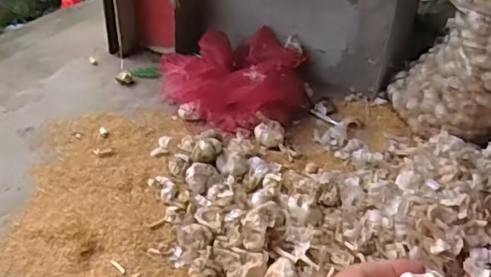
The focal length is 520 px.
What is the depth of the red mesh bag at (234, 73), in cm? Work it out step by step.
Edge pixels: (162, 83), (304, 83)
True size ~ 39.3 cm
Size in the image = 304 - 162 = 142 px
Depth = focal length * true size / size in the image = 520 * 39.3 / 142 = 143.9 cm
